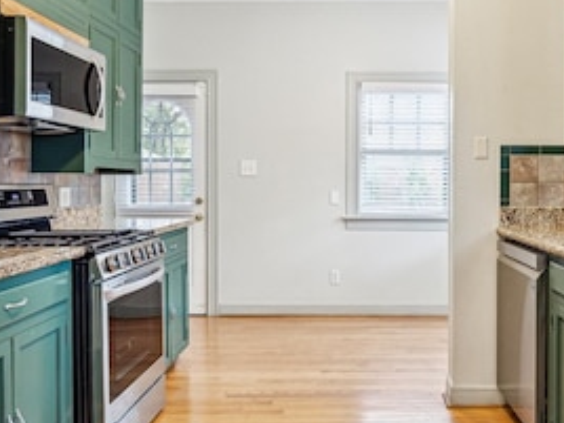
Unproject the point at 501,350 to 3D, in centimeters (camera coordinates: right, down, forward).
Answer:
(109, 68, 298)

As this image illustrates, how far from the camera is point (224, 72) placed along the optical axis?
5.21m

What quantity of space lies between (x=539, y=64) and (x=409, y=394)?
1.84 meters

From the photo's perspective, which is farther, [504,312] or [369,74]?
[369,74]

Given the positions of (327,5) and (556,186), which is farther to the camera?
(327,5)

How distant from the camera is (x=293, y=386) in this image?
11.5ft

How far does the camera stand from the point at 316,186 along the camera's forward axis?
5191mm

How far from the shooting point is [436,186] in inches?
203

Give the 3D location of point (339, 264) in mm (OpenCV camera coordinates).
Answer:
(504, 432, 5197)

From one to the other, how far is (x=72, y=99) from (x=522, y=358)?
229 cm

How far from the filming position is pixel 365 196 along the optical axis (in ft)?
17.0

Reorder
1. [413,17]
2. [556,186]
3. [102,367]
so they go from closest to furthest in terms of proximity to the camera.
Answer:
[102,367] < [556,186] < [413,17]

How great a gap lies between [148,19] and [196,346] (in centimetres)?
273

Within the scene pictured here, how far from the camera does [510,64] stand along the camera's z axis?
2.99m

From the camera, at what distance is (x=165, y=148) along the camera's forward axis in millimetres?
5368

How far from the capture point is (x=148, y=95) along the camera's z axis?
5.34 m

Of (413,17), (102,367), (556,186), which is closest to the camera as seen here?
(102,367)

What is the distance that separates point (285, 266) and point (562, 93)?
285 cm

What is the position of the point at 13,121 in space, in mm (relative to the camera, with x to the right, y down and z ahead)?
(-1116, -389, 2735)

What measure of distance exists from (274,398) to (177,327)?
81 cm

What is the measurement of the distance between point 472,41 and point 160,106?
3.07 meters

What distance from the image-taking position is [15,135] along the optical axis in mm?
3164
